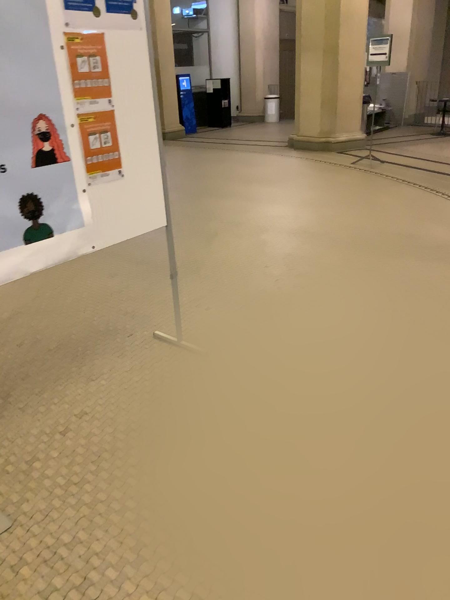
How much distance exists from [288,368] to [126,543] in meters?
1.26

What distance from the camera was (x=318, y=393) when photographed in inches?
95.8

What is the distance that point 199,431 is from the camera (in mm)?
2213

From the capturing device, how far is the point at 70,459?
2.07 metres

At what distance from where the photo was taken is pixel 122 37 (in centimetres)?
213

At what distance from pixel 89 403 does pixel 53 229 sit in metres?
0.89

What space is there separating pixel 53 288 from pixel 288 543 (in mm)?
2761

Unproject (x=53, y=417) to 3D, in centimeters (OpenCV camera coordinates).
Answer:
(-80, 58, 234)

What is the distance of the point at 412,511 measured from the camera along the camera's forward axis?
1765mm

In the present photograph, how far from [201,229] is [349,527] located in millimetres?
3595

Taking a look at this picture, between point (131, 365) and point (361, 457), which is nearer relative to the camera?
point (361, 457)

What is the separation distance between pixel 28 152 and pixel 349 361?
6.13 ft

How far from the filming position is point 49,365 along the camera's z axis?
2.78 m

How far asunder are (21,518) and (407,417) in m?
1.64

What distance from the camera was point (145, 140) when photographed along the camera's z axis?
2.38 m

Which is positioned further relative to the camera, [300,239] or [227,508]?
[300,239]

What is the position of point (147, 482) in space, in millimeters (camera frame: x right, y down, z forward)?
(-298, 739, 1940)

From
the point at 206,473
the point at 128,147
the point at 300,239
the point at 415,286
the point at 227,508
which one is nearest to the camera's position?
the point at 227,508

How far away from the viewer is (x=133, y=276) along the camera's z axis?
156 inches

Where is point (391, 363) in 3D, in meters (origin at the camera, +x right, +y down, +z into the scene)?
(0.89, 0.37, 2.65)

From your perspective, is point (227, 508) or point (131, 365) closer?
point (227, 508)

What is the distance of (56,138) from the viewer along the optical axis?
6.52ft

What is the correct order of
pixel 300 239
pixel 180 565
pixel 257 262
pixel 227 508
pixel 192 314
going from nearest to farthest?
pixel 180 565, pixel 227 508, pixel 192 314, pixel 257 262, pixel 300 239
